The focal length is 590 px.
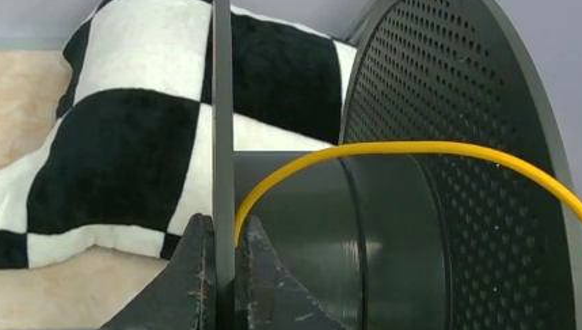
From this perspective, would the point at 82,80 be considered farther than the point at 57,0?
No

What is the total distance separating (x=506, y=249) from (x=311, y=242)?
5.7 centimetres

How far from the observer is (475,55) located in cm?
15.3

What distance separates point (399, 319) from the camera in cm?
17.1

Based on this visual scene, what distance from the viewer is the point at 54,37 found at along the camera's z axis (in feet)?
2.50

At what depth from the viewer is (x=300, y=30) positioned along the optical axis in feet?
2.23

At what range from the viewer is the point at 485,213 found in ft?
0.49

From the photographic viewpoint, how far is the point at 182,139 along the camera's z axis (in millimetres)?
562

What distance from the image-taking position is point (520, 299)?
0.14 metres

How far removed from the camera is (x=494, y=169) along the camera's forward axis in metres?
0.14

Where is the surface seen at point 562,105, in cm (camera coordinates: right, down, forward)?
(35.3, -7.9, 80.6)

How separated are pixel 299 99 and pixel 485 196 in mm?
474

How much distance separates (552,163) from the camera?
12.7cm

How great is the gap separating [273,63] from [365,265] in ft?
1.53

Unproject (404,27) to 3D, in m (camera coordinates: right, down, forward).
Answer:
(0.036, -0.044, 0.190)

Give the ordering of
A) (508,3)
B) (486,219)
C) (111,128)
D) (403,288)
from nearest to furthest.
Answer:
(486,219) < (403,288) < (111,128) < (508,3)

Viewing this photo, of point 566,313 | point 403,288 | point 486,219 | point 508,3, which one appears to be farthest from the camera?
point 508,3

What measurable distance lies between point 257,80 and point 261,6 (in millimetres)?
354

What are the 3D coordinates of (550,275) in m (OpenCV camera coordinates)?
(0.052, 0.022, 0.125)

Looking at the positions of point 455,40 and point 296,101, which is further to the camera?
point 296,101

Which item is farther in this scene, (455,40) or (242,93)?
(242,93)

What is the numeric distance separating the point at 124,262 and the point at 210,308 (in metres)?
0.58
